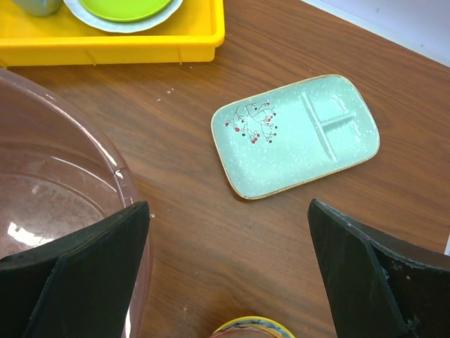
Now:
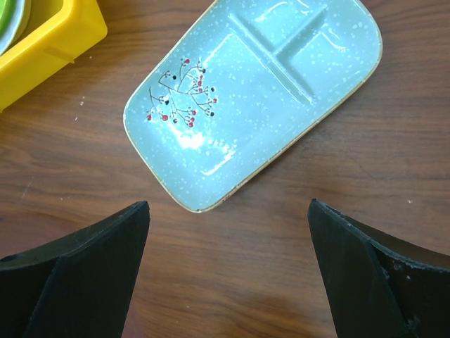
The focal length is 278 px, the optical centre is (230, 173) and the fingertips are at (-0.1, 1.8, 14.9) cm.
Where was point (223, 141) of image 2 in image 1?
[272, 160]
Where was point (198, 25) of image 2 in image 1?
[285, 88]
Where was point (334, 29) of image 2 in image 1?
[355, 128]
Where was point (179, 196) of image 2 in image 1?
[233, 183]
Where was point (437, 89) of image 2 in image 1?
[395, 181]
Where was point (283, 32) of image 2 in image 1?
[326, 116]
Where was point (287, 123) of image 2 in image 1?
[316, 165]
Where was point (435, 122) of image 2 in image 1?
[390, 197]
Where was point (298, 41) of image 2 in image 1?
[334, 124]
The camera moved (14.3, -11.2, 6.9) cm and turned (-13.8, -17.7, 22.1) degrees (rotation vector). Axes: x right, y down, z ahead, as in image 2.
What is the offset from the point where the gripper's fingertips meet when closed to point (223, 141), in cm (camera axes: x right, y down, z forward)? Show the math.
Match in image 1: (272, 160)
Lens distortion: small
Without the rotation = (272, 160) rotated by (13.8, 17.7, -22.1) degrees = (346, 51)
Parallax in x = 346 − 223 = 123 px
Pixels from centre = 346 − 230 = 116 px
Depth = (focal length × move right − pixels from centre × move ahead) ÷ parallax = (278 × 14.3 − 116 × 6.9) ÷ 123 = (3975.4 − 800.4) ÷ 123 = 3175 ÷ 123 = 25.8 cm
Right of the camera = (x − centre x) × depth ÷ focal length = (223 − 230) × 25.8 ÷ 278 = -0.6 cm
Down from the camera = (y − centre y) × depth ÷ focal length = (141 − 173) × 25.8 ÷ 278 = -3.0 cm
Offset = (right, down, depth) − fingertips = (-0.6, -3.0, 25.8) − (-0.1, 1.8, 14.9) = (-0.5, -4.8, 10.9) cm
Between the fingers? no
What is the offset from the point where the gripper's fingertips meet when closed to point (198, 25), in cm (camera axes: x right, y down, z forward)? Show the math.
Match in image 1: (285, 88)
Lens distortion: small
Without the rotation = (285, 88) rotated by (13.8, 17.7, -22.1) degrees = (333, -43)
Parallax in x = 333 − 198 = 135 px
Pixels from centre = 333 − 230 = 103 px
Depth = (focal length × move right − pixels from centre × move ahead) ÷ parallax = (278 × 14.3 − 103 × 6.9) ÷ 135 = (3975.4 − 710.7) ÷ 135 = 3264.7 ÷ 135 = 24.2 cm
Right of the camera = (x − centre x) × depth ÷ focal length = (198 − 230) × 24.2 ÷ 278 = -2.8 cm
Down from the camera = (y − centre y) × depth ÷ focal length = (25 − 173) × 24.2 ÷ 278 = -12.9 cm
Offset = (right, down, depth) − fingertips = (-2.8, -12.9, 24.2) − (-0.1, 1.8, 14.9) = (-2.7, -14.7, 9.3) cm
Between the fingers? no
